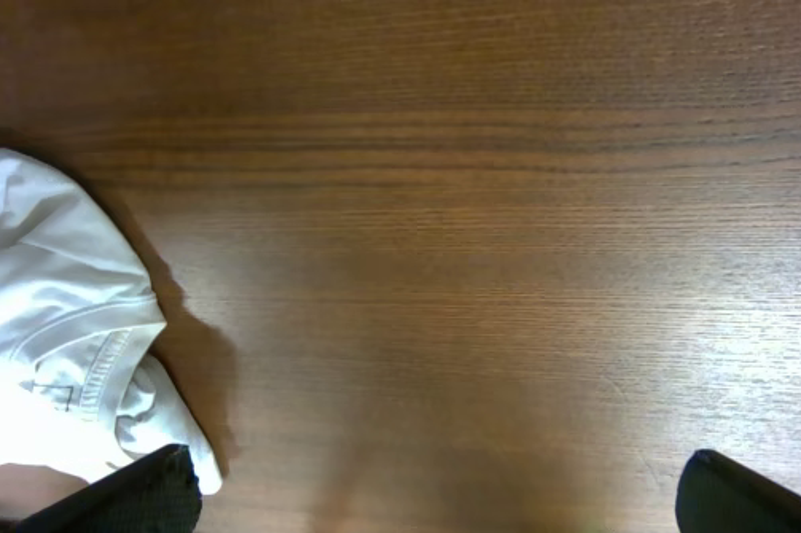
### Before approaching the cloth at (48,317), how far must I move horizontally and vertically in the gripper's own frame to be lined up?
0.228 m to the left / 0.070 m down

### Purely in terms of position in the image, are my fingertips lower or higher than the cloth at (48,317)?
lower

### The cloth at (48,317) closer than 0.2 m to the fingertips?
nope

